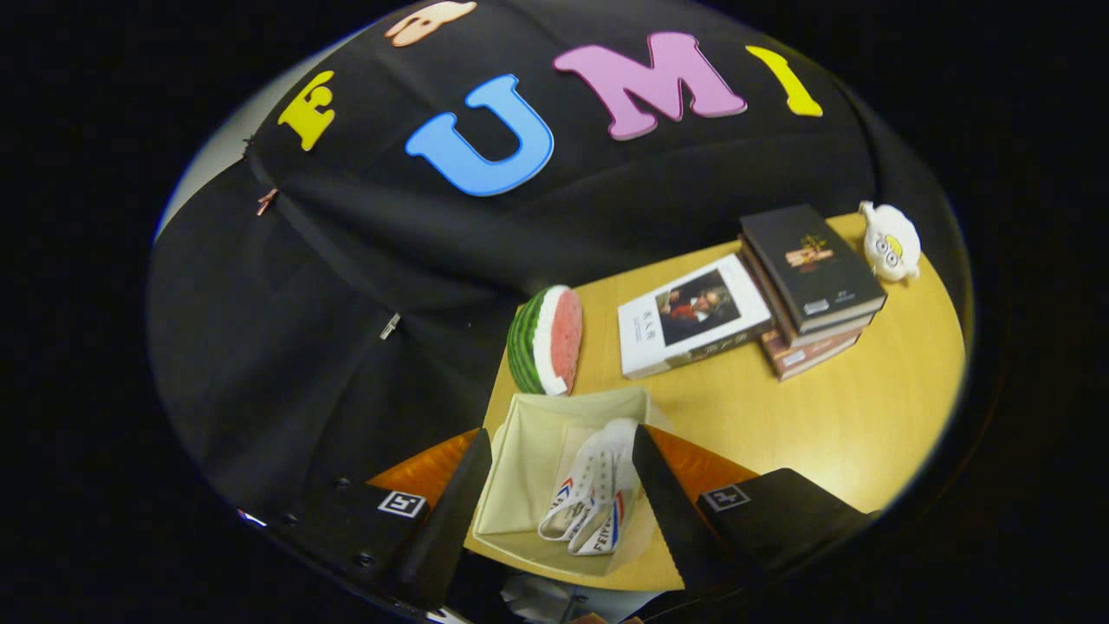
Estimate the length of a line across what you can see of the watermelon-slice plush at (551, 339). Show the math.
Physical size ~ 14.5 cm
Edges: (509, 335), (579, 343)
Apparent size = sqrt((579 - 509)**2 + (343 - 335)**2) = 70 px
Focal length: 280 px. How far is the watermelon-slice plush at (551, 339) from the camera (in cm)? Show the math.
Distance = focal length * physical size / apparent size = 280 * 14.5 / 70 = 58.0 cm
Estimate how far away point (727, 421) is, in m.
0.35
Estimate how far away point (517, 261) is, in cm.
80.4
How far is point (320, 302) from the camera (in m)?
0.70
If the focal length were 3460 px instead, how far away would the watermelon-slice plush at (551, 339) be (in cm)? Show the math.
Distance = focal length * physical size / apparent size = 3460 * 14.5 / 70 = 716.7 cm
